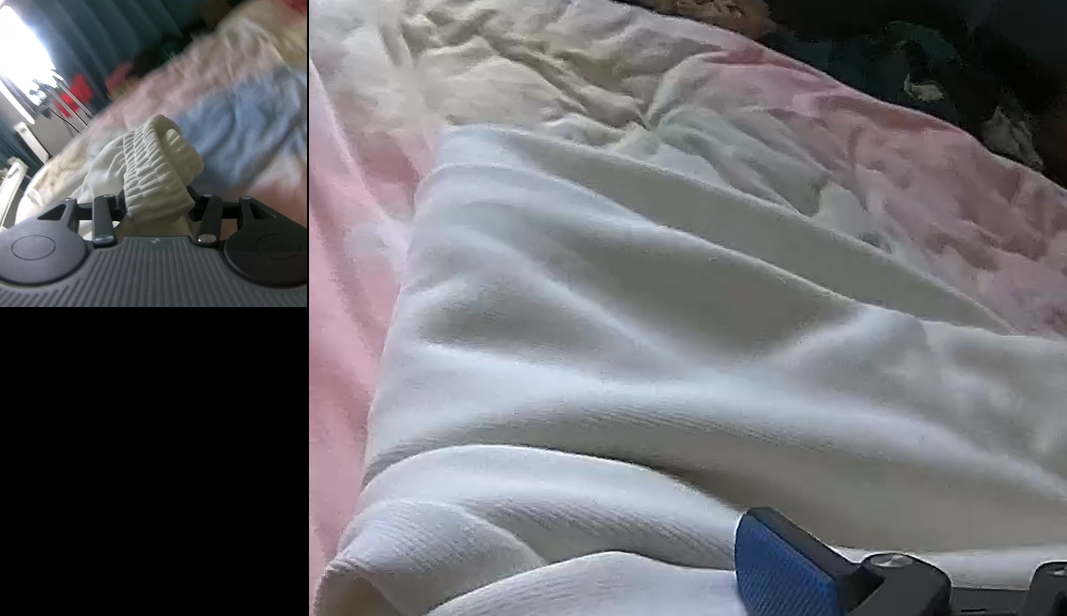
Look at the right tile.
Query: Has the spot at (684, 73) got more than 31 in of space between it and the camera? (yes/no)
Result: no
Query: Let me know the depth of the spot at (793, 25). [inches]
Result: 52.9 in
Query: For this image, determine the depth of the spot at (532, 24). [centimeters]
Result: 54.4 cm
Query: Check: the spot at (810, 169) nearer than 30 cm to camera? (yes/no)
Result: no
